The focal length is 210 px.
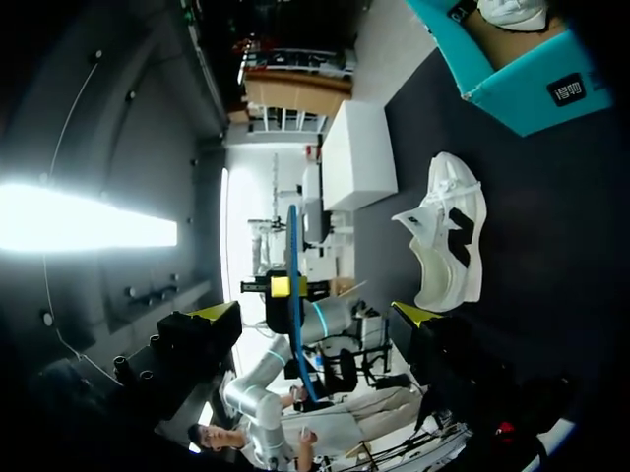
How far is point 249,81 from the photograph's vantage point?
8.254ft

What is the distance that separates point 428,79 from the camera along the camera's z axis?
13.63 inches

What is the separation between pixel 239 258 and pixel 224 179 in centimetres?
190.3

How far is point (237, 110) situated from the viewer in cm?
391.6

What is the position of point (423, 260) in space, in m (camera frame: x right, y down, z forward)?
(0.194, 0.051, 0.335)

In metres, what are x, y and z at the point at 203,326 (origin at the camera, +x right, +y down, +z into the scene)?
(-0.045, 0.039, 0.069)

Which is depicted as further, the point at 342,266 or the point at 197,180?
the point at 197,180

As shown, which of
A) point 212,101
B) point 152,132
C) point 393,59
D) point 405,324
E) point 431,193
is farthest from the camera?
point 212,101

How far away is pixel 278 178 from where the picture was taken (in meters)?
4.679

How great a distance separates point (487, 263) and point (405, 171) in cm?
34.0

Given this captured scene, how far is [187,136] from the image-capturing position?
12.148ft

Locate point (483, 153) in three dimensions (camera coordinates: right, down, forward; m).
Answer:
(0.293, -0.135, 0.256)

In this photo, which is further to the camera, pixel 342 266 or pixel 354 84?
pixel 342 266

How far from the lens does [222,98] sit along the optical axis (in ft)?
12.337

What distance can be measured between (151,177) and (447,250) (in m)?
3.881

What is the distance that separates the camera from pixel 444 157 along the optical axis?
307 mm

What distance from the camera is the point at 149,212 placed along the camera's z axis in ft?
8.649

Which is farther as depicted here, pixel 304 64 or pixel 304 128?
pixel 304 128

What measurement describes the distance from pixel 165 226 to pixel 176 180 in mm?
2212

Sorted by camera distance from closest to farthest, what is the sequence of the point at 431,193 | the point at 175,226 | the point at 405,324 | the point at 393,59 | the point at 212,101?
1. the point at 405,324
2. the point at 431,193
3. the point at 393,59
4. the point at 175,226
5. the point at 212,101

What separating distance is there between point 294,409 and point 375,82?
5.109 metres

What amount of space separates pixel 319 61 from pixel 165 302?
4.503m

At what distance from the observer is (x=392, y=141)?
0.568 metres
